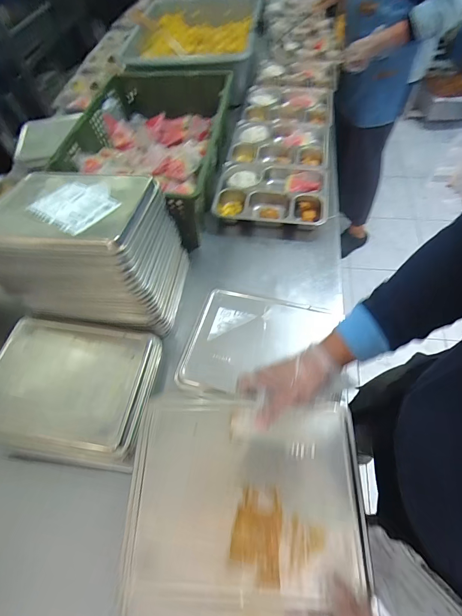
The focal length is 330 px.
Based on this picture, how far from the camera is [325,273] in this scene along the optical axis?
75.3 cm

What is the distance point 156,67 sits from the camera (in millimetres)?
1007

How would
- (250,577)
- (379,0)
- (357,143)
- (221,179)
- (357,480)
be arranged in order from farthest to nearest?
(357,143)
(379,0)
(221,179)
(357,480)
(250,577)

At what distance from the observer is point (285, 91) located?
3.689 ft

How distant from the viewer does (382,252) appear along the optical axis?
73.15 inches

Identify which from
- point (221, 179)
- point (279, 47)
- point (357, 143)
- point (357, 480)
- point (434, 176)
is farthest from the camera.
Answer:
point (434, 176)

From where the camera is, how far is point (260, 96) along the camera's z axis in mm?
1119

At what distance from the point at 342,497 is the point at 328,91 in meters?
1.241

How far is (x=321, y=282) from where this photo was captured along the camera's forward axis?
73.2cm

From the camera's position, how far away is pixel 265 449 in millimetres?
418

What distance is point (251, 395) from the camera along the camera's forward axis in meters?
0.453

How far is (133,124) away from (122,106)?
0.191ft

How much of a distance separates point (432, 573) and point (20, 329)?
72.7 cm

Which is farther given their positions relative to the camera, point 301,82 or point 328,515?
point 301,82

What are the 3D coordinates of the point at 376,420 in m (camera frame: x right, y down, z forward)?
(0.247, 0.192, 0.560)

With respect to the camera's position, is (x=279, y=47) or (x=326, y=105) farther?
(x=279, y=47)

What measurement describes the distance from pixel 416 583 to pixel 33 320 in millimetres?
708

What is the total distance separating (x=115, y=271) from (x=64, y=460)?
340 mm

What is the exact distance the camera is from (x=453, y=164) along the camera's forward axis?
6.791ft

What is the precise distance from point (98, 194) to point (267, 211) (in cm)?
41.0

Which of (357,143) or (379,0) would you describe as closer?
(379,0)

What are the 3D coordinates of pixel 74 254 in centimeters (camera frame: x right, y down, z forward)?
(-24.7, -8.4, 51.9)

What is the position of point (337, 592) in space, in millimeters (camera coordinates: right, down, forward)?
(112, 299, 346)
